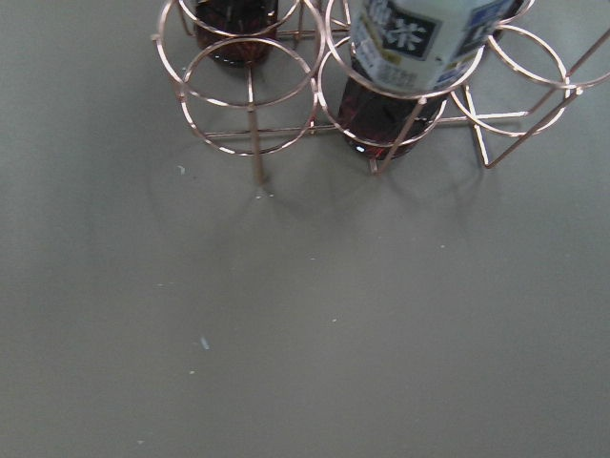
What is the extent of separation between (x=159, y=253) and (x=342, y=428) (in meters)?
0.175

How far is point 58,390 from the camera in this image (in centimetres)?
29.0

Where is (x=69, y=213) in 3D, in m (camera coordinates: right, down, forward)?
(-0.171, -0.013, 0.321)

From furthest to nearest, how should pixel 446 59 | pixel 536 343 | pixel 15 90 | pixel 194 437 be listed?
pixel 15 90, pixel 536 343, pixel 194 437, pixel 446 59

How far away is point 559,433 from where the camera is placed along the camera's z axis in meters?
0.304

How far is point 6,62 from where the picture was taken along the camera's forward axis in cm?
34.8

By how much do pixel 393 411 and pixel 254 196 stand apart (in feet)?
0.594

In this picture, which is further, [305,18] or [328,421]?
[305,18]

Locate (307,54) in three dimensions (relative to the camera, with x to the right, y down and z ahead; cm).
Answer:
(0.2, -14.6, 36.7)

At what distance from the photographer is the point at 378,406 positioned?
0.987ft

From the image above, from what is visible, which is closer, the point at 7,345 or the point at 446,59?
the point at 446,59

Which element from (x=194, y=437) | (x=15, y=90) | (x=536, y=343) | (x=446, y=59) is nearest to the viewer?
(x=446, y=59)

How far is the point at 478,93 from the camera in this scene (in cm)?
36.9

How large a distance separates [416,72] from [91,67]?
265mm

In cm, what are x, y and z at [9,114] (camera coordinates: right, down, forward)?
(-22.7, -8.9, 33.7)

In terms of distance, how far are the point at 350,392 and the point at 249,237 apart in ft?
0.425

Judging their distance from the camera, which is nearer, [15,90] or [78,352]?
[78,352]

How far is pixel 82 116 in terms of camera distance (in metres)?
0.341

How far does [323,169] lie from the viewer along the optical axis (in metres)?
0.342

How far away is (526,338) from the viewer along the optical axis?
31.9 cm

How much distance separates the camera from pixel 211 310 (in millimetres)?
309

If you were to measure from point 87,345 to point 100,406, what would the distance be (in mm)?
41

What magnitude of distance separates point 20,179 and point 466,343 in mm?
345
